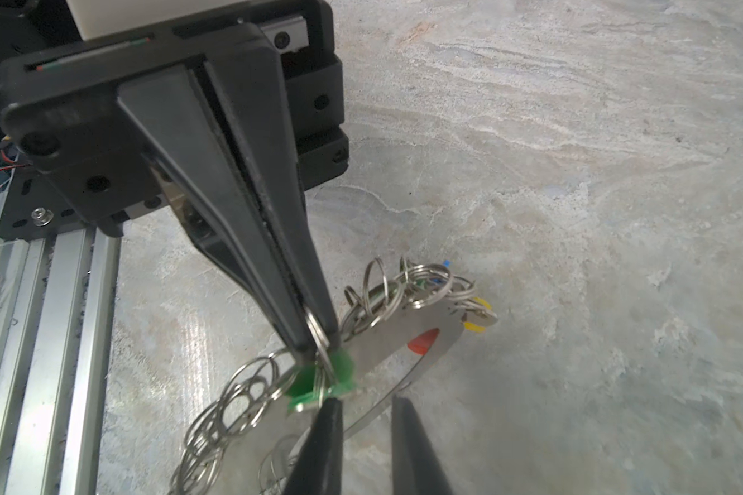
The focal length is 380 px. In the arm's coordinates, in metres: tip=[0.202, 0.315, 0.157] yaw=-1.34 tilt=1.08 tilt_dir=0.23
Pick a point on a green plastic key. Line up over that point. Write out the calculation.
Green plastic key: pixel (322, 380)
Spot straight below the gripper: (362, 457)
Error right in the image ≈ -0.010 m
Error up in the image ≈ 0.007 m
Image right, in the arm's axes = (cos(yaw), sin(yaw)) = (cos(-1.34), sin(-1.34)) = (0.229, -0.973)
Image up, in the arm's axes = (-sin(yaw), cos(yaw)) = (0.973, 0.229)
Move = error right × image right + error up × image up = -0.010 × (0.229, -0.973) + 0.007 × (0.973, 0.229) = (0.005, 0.011) m
Goal = tip + move = (0.202, 0.315) + (0.005, 0.011) = (0.207, 0.326) m
Length of the move = √(0.005² + 0.011²) = 0.012 m
Lined up to begin with (within 0.02 m)? 0.012 < 0.02, so yes
